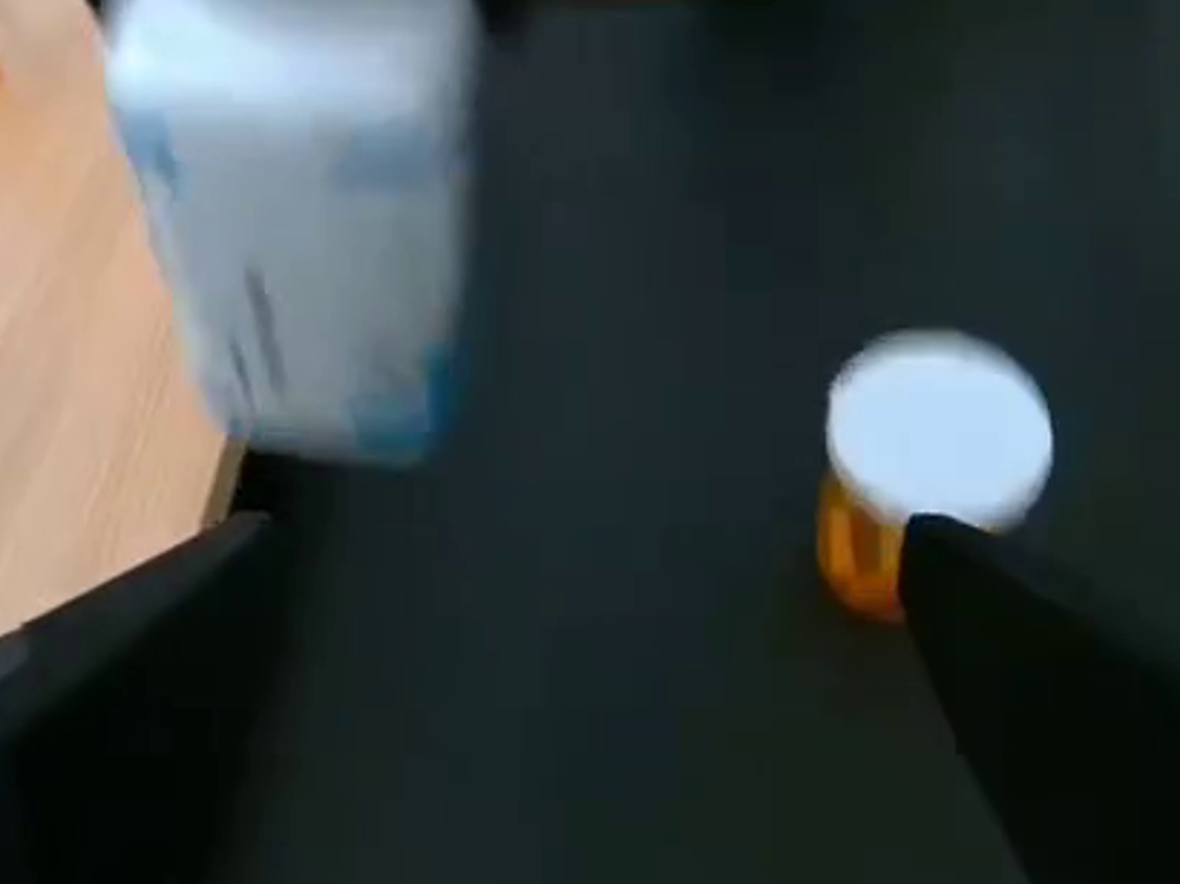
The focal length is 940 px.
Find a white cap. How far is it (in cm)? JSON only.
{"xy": [939, 421], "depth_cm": 20.0}
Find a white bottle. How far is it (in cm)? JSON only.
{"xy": [295, 12], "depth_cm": 8.7}
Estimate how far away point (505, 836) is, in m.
0.23
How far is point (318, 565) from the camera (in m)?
0.28
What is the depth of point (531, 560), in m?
0.27
